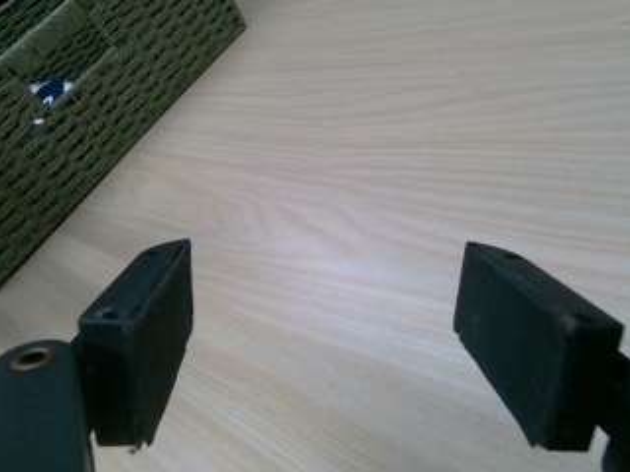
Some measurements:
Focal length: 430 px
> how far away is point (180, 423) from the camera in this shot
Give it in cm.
19.9 cm
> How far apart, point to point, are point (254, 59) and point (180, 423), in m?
0.340 m
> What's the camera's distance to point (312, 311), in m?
0.213 m
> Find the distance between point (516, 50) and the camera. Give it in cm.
28.0 cm
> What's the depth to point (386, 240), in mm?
223 mm
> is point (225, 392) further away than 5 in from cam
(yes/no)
Yes
